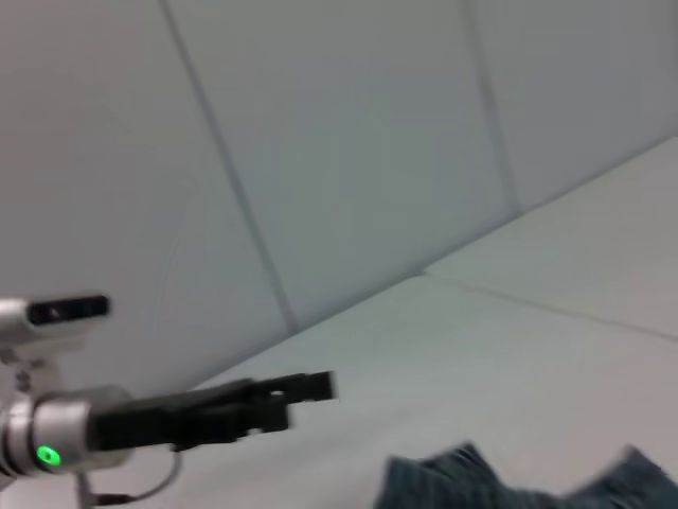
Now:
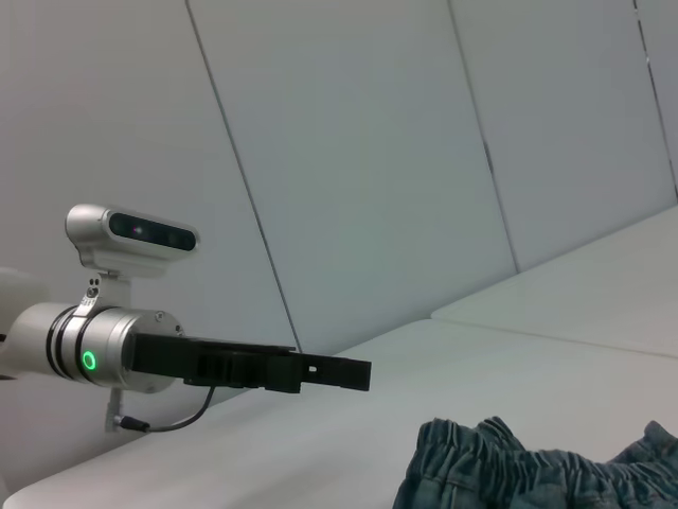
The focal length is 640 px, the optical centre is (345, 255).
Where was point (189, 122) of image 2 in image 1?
[152, 88]
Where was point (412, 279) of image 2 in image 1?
[404, 234]
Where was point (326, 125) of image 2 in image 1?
[302, 78]
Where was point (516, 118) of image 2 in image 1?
[511, 50]
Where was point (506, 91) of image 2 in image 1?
[499, 21]
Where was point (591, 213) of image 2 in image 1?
[594, 147]
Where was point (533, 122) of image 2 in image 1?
[529, 53]
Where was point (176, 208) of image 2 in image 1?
[148, 182]
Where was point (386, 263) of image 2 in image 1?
[375, 220]
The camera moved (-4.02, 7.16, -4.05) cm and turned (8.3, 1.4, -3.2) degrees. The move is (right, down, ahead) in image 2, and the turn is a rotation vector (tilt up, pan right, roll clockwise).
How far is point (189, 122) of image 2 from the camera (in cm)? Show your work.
Same point in image 1: (152, 88)
Lens distortion: small
Corrected for the turn = (152, 88) rotated by (-8.3, -1.4, 3.2) degrees = (147, 173)
Disparity in y = 173 - 122 = 51 px
Pixels from centre = 173 - 255 = -82 px
Depth = (focal length * move down - pixels from centre * move ahead) / disparity = (640 * 7.16 - (-82) * (-4.05)) / 51 = (4582.4 - 332.1) / 51 = 4250.3 / 51 = 83.3 cm
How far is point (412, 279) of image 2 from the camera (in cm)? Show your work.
Same point in image 1: (404, 234)
Lens distortion: small
Corrected for the turn = (404, 234) rotated by (-8.3, -1.4, 3.2) degrees = (387, 330)
Disparity in y = 330 - 279 = 51 px
Pixels from centre = 330 - 255 = 75 px
Depth = (focal length * move down - pixels from centre * move ahead) / disparity = (640 * 7.16 - 75 * (-4.05)) / 51 = (4582.4 - (-303.75)) / 51 = 4886.15 / 51 = 95.8 cm
